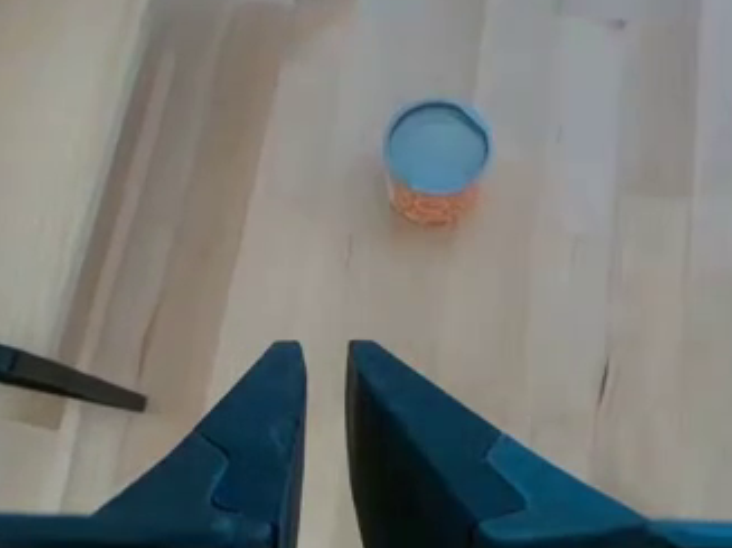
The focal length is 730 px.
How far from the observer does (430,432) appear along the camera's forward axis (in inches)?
3.04

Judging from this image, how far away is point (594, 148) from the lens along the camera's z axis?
0.509 meters

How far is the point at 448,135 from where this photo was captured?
458 mm

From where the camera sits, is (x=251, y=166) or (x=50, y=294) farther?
(x=251, y=166)

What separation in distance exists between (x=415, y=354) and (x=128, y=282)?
0.201m

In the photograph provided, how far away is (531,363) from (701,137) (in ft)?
0.623

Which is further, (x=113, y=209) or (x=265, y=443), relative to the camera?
(x=113, y=209)

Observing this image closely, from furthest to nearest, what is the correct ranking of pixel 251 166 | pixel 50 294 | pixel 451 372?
1. pixel 251 166
2. pixel 451 372
3. pixel 50 294

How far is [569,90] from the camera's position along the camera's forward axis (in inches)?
20.51

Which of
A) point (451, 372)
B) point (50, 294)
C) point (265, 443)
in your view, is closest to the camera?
point (265, 443)

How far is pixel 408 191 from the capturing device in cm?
45.8

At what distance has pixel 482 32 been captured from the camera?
536mm

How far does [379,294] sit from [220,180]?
140 millimetres

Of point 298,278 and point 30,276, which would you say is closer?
point 30,276

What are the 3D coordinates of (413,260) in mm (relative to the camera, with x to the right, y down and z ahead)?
(29, -9, 492)

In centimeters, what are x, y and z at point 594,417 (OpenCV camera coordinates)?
(13.4, 8.5, 46.3)

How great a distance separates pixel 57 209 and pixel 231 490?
320 mm

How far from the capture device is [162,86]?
1.740ft

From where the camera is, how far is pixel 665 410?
0.464 meters

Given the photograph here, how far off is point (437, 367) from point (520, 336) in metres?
0.055

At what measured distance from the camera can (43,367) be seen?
0.318 m

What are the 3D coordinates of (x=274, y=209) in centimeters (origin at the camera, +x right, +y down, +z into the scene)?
(-6.5, -4.6, 50.2)

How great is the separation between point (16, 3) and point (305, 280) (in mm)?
247
